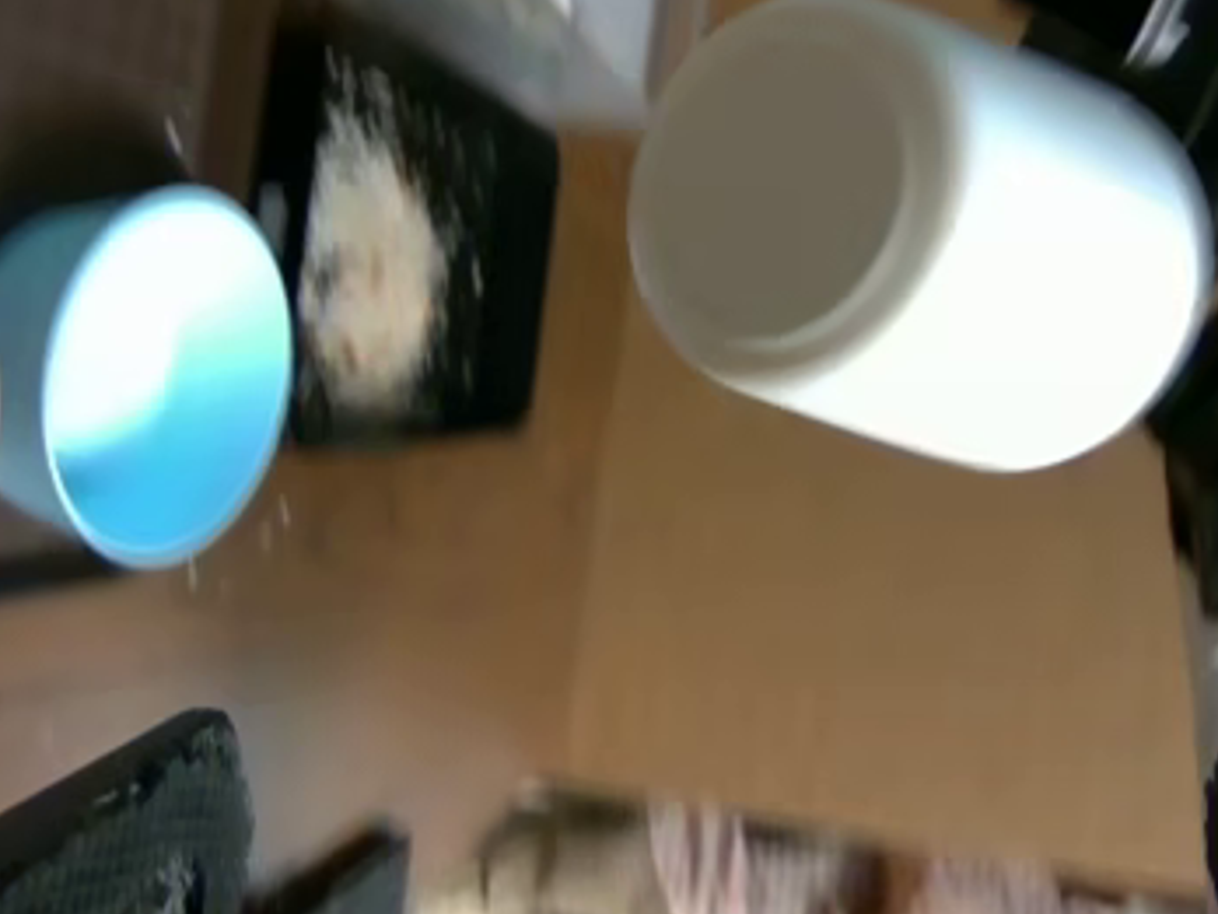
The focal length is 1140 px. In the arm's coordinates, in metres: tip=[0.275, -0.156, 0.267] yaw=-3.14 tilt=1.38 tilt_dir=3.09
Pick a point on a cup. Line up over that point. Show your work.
Cup: at (918, 229)
Going straight down, the gripper lands: left of the picture
Error right in the picture ≈ 0.069 m
Error up in the picture ≈ 0.022 m
Picture right, in the arm's axes = (cos(yaw), sin(yaw)) = (cos(-3.14), sin(-3.14)) = (-1.000, -0.002)
Picture up, in the arm's axes = (-sin(yaw), cos(yaw)) = (0.002, -1.000)
Move = error right × picture right + error up × picture up = 0.069 × (-1.000, -0.002) + 0.022 × (0.002, -1.000) = (-0.069, -0.022) m
New position = tip + move = (0.275, -0.156) + (-0.069, -0.022) = (0.206, -0.178) m
Distance to move = √((-0.069)² + (-0.022)²) = 0.072 m
Lined up before moving (within 0.02 m)? 0.072 ≥ 0.02, so no
